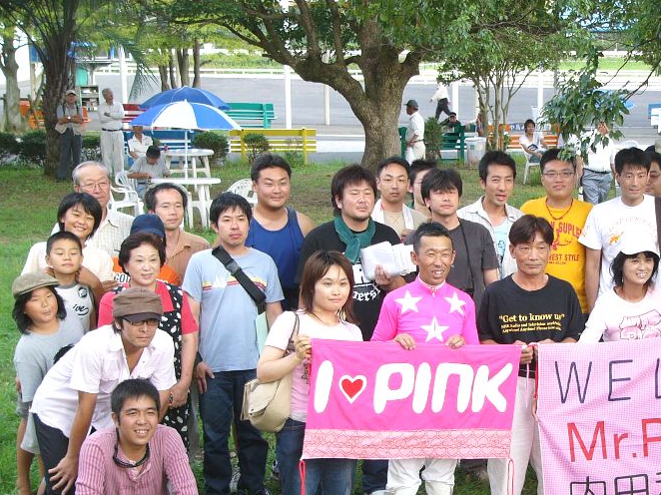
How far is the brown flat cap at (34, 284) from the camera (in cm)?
749.7
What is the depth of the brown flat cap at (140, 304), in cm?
604.0
